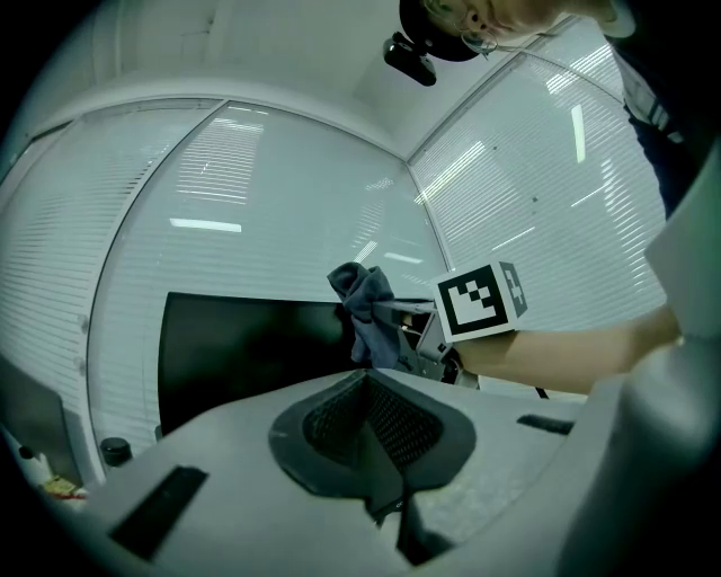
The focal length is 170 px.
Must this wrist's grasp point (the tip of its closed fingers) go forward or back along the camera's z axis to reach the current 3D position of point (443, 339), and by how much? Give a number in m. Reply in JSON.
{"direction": "forward", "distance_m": 0.052}

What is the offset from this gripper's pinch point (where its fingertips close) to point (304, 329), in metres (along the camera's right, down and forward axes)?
(-0.086, 0.008, 0.112)

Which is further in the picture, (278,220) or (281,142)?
(281,142)

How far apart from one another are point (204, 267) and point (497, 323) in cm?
54.8

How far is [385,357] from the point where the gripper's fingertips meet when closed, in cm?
14.8

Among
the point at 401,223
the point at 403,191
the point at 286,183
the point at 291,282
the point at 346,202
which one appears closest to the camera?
the point at 291,282

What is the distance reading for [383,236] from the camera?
691 millimetres

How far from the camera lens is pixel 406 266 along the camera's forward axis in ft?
2.28

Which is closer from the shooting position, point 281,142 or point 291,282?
point 291,282

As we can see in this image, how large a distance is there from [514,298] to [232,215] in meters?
0.62

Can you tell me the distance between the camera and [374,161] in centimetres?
91.8

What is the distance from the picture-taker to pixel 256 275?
1.287ft

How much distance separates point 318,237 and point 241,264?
0.24 m

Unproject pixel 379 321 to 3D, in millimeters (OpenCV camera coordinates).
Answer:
(26, 56, 255)

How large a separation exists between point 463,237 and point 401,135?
45.54 inches

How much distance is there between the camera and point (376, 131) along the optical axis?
1.11 metres

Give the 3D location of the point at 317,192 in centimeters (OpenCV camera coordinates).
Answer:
(-17.2, -35.9, 59.5)

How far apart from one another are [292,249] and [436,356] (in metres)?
0.45

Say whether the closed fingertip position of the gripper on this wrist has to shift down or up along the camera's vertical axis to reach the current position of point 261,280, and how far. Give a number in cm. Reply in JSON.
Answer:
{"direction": "up", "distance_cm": 6.7}

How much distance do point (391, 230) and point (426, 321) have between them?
618 mm

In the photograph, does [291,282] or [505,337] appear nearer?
[505,337]

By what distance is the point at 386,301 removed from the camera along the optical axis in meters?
0.26

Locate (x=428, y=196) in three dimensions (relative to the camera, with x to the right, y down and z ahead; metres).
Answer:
(0.436, -0.579, 0.993)

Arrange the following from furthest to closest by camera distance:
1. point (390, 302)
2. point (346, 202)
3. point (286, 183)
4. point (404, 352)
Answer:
point (346, 202) → point (286, 183) → point (404, 352) → point (390, 302)

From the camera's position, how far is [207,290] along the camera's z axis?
320mm

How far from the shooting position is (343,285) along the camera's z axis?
10.41 inches

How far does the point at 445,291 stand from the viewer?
153 millimetres
